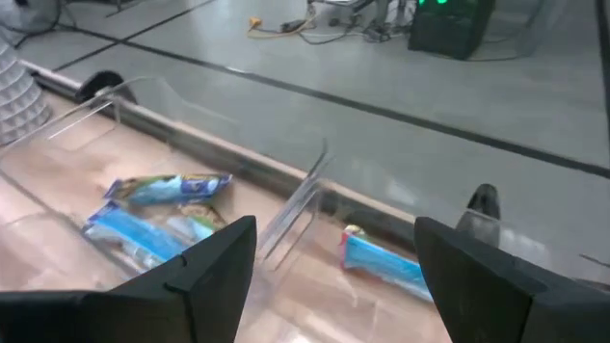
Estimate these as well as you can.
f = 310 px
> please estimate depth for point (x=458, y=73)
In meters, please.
2.13m.
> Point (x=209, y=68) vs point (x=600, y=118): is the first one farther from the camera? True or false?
True.
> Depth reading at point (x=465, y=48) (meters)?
2.19m.
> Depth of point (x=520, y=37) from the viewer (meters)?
2.42m.
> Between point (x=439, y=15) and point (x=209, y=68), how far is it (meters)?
1.70m.
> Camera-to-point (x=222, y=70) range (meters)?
2.35m.
